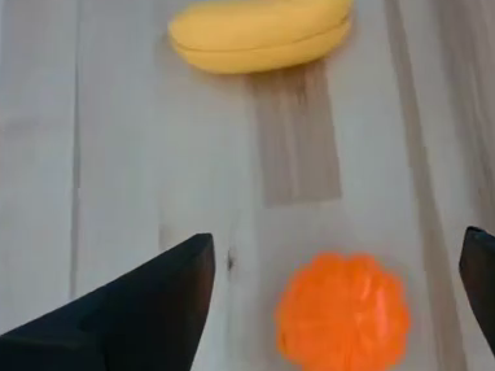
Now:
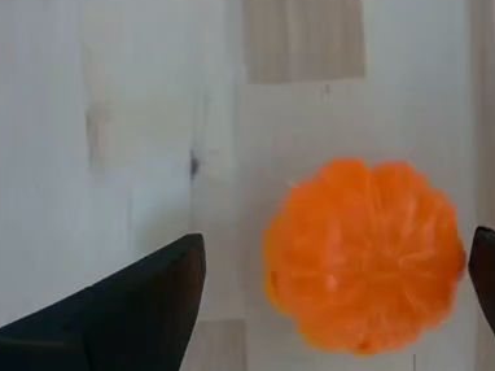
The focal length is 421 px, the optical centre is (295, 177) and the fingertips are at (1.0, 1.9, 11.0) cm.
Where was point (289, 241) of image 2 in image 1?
[292, 308]
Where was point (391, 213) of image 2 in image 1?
[353, 285]
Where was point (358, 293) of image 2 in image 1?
[336, 338]
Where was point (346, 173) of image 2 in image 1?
[325, 261]
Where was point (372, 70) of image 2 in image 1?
[346, 193]
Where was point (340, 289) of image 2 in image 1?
[324, 336]
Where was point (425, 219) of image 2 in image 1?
[374, 288]
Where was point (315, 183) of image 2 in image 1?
[307, 269]
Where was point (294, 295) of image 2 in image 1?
[296, 344]
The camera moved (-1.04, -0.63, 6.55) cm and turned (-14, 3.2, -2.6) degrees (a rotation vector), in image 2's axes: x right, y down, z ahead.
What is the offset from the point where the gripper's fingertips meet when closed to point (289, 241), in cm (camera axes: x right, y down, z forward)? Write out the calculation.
Same point in image 1: (292, 308)
Lens distortion: small
With the camera's turn undone = (292, 308) rotated by (14, -3.2, 2.6) degrees = (266, 201)
Shift in y = 201 - 241 = -40 px
Pixels from centre = 201 - 177 = 24 px
Depth = (focal length * move down - pixels from centre * move ahead) / shift = (421 * (-0.63) - 24 * 6.55) / (-40) = (-265.23 - 157.2) / (-40) = -422.43 / (-40) = 10.6 cm
Right of the camera = (x - centre x) * depth / focal length = (289 - 295) * 10.6 / 421 = -0.2 cm
Down from the camera = (y - centre y) * depth / focal length = (241 - 177) * 10.6 / 421 = 1.6 cm
Offset = (right, down, depth) - fingertips = (-0.2, 1.6, 10.6) - (1.0, 1.9, 11.0) = (-1.2, -0.3, -0.4) cm
Would the fingertips close on that exact spot? yes
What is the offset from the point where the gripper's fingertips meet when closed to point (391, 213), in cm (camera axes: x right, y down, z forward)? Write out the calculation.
Same point in image 1: (353, 285)
Lens distortion: small
With the camera's turn undone = (353, 285) rotated by (14, -3.2, 2.6) degrees = (325, 181)
Shift in x = 325 - 391 = -66 px
Pixels from centre = 325 - 295 = 30 px
Depth = (focal length * move right - pixels from centre * move ahead) / shift = (421 * (-1.04) - 30 * 6.55) / (-66) = (-437.84 - 196.5) / (-66) = -634.34 / (-66) = 9.6 cm
Right of the camera = (x - centre x) * depth / focal length = (391 - 295) * 9.6 / 421 = 2.2 cm
Down from the camera = (y - centre y) * depth / focal length = (213 - 177) * 9.6 / 421 = 0.8 cm
Offset = (right, down, depth) - fingertips = (2.2, 0.8, 9.6) - (1.0, 1.9, 11.0) = (1.2, -1.1, -1.4) cm
Would the fingertips close on that exact spot? maybe
